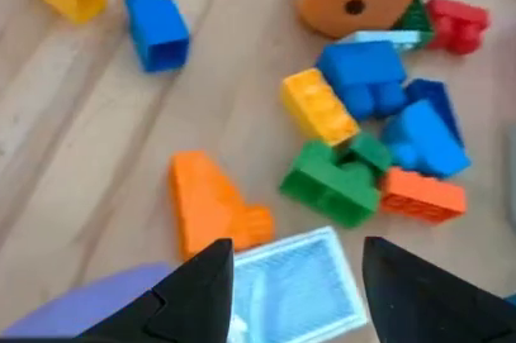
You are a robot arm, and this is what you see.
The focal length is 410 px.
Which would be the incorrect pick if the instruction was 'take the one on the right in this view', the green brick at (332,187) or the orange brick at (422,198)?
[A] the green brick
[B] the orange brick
A
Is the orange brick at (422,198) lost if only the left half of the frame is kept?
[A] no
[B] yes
B
